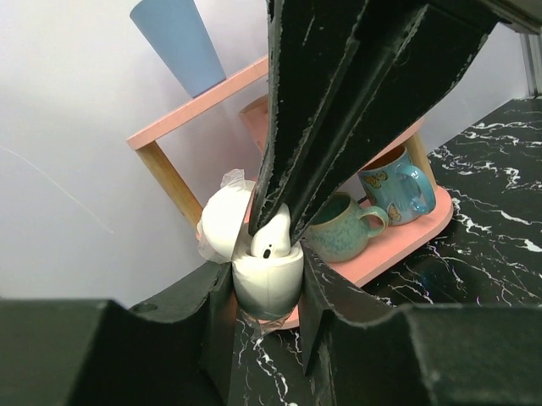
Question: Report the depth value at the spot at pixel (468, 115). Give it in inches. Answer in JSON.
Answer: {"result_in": 30.0}

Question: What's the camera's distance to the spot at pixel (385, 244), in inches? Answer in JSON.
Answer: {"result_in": 20.7}

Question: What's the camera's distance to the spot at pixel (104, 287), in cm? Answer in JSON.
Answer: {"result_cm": 63.8}

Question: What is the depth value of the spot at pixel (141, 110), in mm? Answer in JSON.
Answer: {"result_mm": 558}

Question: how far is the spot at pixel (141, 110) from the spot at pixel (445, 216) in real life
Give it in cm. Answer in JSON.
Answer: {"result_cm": 52.7}

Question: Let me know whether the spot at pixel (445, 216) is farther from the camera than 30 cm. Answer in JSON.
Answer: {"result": true}

